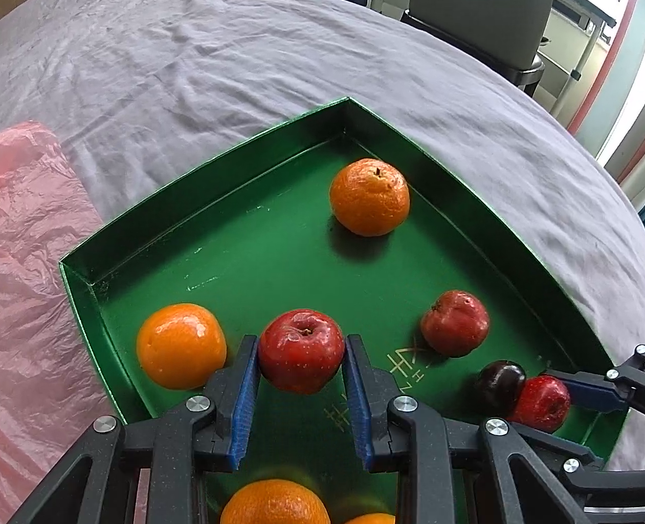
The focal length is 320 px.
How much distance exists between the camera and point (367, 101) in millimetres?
240

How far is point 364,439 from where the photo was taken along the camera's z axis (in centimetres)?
7.1

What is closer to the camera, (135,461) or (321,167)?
(135,461)

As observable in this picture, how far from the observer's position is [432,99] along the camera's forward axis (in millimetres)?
249

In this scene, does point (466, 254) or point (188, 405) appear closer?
point (188, 405)

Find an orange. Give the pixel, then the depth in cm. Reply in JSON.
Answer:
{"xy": [181, 345], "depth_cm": 11.6}

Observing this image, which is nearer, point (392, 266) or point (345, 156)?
point (392, 266)

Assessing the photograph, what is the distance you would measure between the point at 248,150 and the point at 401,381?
6.16 inches

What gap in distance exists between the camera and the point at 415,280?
174 mm

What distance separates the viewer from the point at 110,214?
0.580 feet

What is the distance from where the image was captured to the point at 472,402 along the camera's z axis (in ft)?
0.471

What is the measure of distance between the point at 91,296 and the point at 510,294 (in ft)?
0.842

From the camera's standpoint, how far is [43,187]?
0.175 meters

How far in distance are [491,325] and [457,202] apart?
7.7 cm

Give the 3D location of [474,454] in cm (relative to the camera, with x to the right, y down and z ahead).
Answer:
(4.1, 5.0, 6.3)

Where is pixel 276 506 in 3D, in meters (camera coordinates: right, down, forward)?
(-0.015, 0.091, 0.090)

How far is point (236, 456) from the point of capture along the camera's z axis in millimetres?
66

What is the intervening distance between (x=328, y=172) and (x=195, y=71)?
0.643 ft
